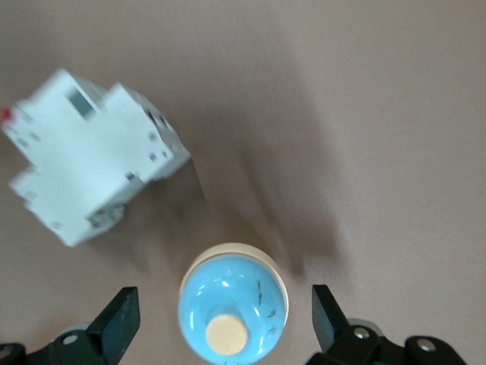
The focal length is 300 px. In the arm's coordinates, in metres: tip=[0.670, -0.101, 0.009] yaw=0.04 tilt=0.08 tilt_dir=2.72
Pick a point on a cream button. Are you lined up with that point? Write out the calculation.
Cream button: pixel (226, 336)
Going straight down, the gripper lands at: (225, 290)
Offset right in the image ≈ 0.005 m
Offset up in the image ≈ -0.010 m
Image right, in the arm's axes = (cos(yaw), sin(yaw)) = (cos(0.04), sin(0.04)) = (0.999, 0.040)
Image up, in the arm's axes = (-sin(yaw), cos(yaw)) = (-0.040, 0.999)
Move = offset right * image right + offset up * image up = 0.005 * (0.999, 0.040) + (-0.010) * (-0.040, 0.999) = (0.005, -0.010) m
Target = tip + move = (0.670, -0.101) + (0.005, -0.010) = (0.675, -0.111) m
Length of the move = sqrt(0.005^2 + (-0.010)^2) = 0.011 m
Lined up (within 0.02 m)? 0.011 < 0.02, so yes
